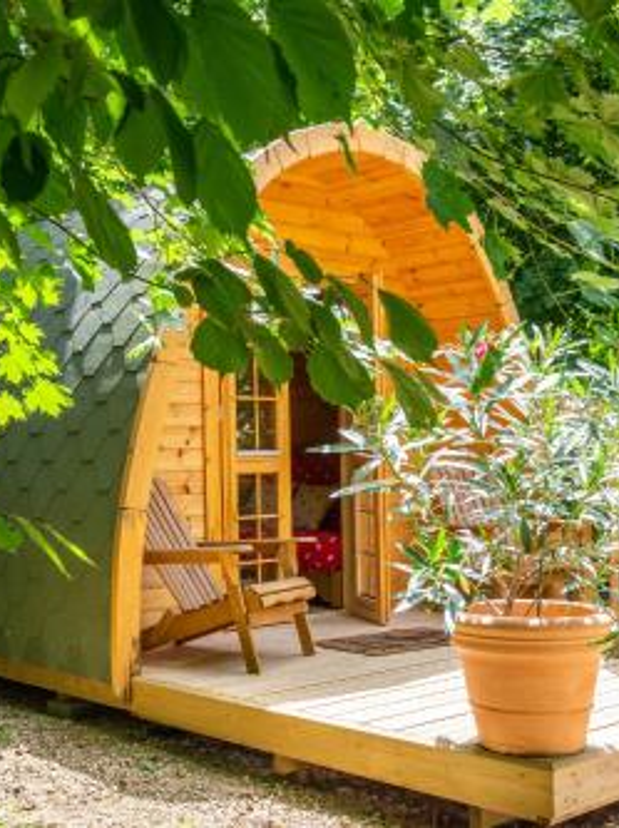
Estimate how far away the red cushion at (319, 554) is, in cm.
845.3
